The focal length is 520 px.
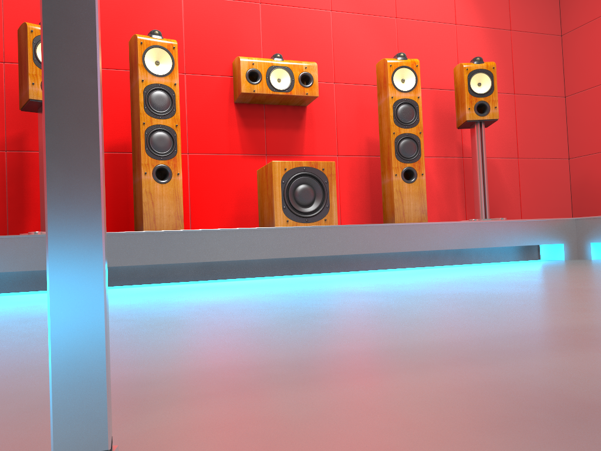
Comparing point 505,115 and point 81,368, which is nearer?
point 81,368

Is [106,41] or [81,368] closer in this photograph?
[81,368]

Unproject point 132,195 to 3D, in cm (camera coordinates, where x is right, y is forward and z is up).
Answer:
(-100, 310, 18)

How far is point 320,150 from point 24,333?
259cm

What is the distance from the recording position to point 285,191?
2.75 meters

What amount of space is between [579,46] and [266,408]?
174 inches

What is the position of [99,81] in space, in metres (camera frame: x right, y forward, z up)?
(-0.10, 0.25, 0.07)

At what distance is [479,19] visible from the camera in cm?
395

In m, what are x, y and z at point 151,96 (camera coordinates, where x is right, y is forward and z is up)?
(-0.75, 2.62, 0.65)

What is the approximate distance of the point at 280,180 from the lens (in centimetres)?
276

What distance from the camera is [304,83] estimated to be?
348 centimetres

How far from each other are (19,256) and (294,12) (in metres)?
2.32

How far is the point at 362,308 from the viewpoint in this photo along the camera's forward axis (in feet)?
4.26

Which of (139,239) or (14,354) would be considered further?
(139,239)

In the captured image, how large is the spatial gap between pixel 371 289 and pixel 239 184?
5.63 ft

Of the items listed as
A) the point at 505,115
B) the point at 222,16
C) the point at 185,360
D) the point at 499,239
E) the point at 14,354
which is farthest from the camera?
the point at 505,115

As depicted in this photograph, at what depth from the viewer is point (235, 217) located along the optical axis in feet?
10.8

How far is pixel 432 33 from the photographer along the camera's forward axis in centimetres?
382

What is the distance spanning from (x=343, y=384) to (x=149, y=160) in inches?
86.9

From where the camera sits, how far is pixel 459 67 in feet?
11.0

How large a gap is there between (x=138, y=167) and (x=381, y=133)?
1.50 metres

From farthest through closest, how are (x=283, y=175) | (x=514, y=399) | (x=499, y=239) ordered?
(x=499, y=239) → (x=283, y=175) → (x=514, y=399)

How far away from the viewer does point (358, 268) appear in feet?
9.52
